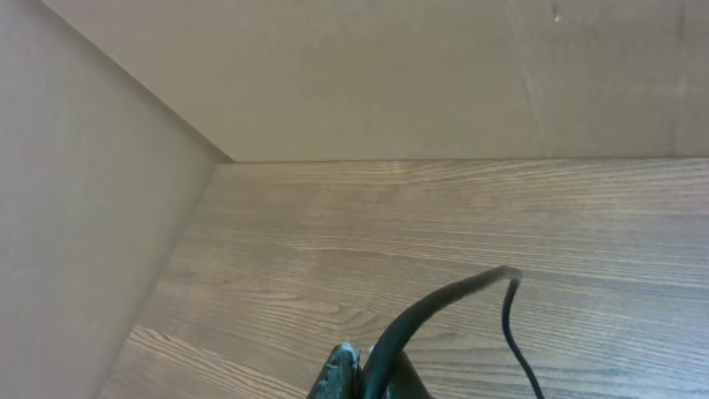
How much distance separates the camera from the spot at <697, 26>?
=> Approximately 35.8 centimeters.
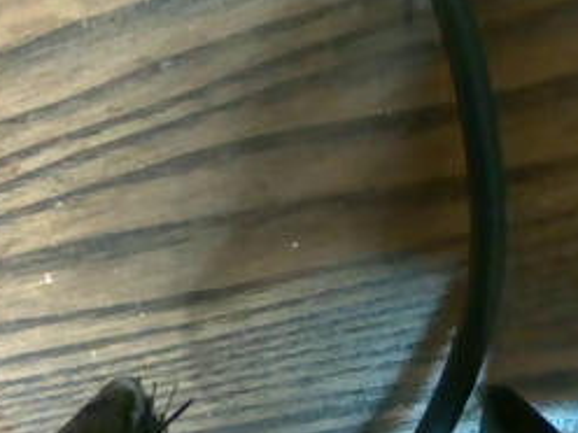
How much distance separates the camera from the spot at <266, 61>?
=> Approximately 9.8 centimeters.
